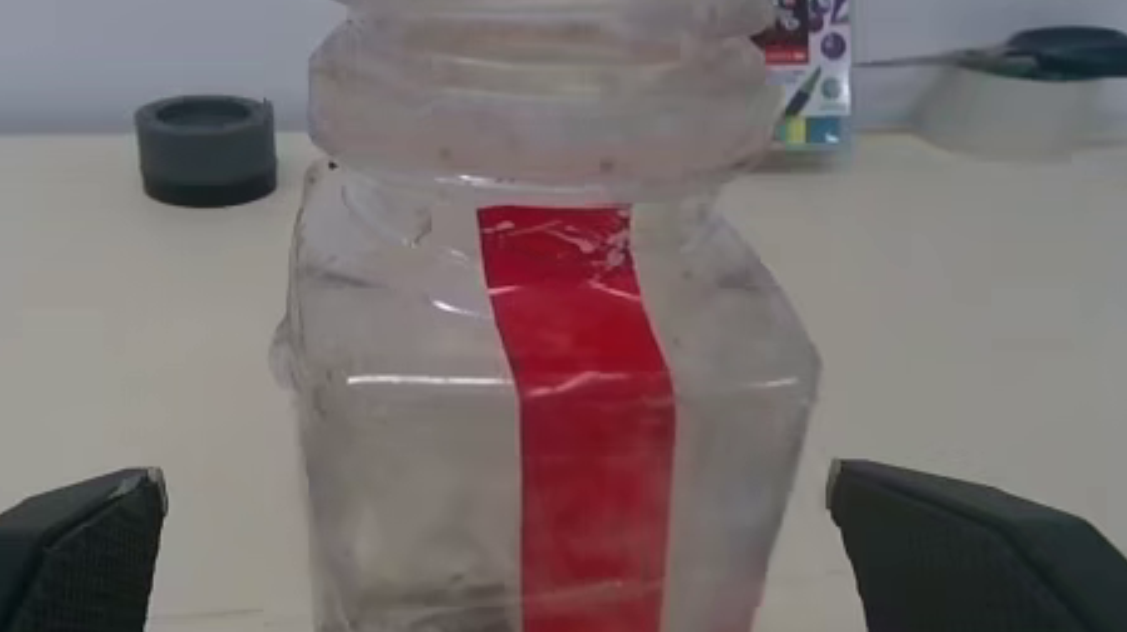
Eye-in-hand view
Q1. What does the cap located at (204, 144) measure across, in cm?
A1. 6

